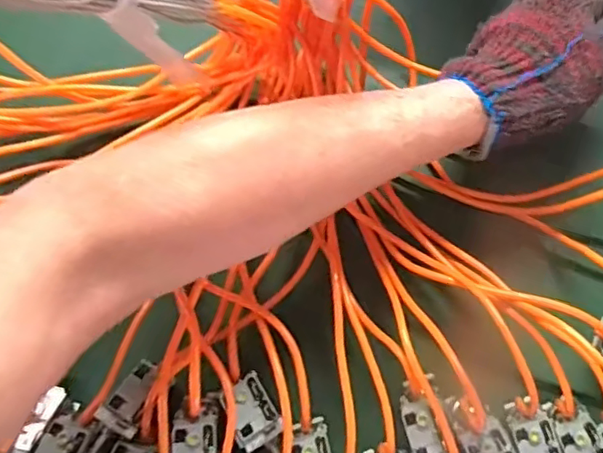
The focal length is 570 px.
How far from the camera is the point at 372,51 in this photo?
394mm

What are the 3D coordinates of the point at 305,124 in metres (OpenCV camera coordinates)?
(0.004, -0.052, 0.289)

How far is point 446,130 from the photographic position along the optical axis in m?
0.30

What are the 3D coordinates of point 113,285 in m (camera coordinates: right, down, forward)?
(-0.078, 0.024, 0.274)

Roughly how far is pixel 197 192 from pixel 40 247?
0.06 m

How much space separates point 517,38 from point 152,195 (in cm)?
21.2

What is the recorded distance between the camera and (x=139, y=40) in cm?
28.6

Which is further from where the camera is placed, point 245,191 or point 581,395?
point 581,395

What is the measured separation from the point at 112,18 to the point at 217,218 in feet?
0.32

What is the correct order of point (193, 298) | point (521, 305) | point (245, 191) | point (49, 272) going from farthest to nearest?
point (193, 298) > point (521, 305) > point (245, 191) > point (49, 272)

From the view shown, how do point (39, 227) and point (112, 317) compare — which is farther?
point (112, 317)

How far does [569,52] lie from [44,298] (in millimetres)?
272

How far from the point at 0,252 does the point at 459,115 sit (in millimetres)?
213

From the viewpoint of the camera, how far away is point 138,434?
364mm

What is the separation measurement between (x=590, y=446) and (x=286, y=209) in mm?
217

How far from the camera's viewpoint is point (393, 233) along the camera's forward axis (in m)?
0.37

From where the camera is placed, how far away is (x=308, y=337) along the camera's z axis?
16.15 inches

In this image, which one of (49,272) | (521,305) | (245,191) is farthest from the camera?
(521,305)

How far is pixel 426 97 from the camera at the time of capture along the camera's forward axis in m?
0.30

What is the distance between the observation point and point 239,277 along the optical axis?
38.1 cm

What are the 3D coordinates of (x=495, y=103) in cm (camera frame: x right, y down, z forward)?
(10.6, -6.7, 29.4)

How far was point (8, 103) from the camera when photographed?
0.40 m

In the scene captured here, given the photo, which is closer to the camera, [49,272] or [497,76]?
[49,272]
